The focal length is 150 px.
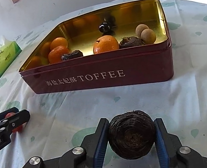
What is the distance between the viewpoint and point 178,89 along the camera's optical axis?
0.144 m

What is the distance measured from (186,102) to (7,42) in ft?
1.809

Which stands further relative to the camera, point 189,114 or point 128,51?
point 128,51

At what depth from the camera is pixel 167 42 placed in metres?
0.131

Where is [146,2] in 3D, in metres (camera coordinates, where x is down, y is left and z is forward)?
(-0.160, -0.077, 0.249)

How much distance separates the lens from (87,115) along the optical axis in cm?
17.1

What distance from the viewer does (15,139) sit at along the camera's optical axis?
19.2 centimetres

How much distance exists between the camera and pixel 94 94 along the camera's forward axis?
191 mm

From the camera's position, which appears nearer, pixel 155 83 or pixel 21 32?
pixel 155 83

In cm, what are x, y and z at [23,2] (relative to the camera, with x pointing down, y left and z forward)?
(-52.0, 55.0, 75.8)

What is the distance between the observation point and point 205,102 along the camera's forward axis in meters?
0.120

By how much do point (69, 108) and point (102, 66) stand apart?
7.2 cm

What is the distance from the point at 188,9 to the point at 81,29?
257 millimetres

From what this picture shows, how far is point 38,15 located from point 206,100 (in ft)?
3.184

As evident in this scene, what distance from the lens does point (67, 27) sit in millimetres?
333

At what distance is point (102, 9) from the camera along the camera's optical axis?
28.6 centimetres

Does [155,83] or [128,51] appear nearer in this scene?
[128,51]

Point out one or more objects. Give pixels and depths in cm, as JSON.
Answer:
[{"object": "small black fruit", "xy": [105, 27], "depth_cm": 28.8}, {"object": "tomato", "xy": [16, 128], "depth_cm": 18.9}]
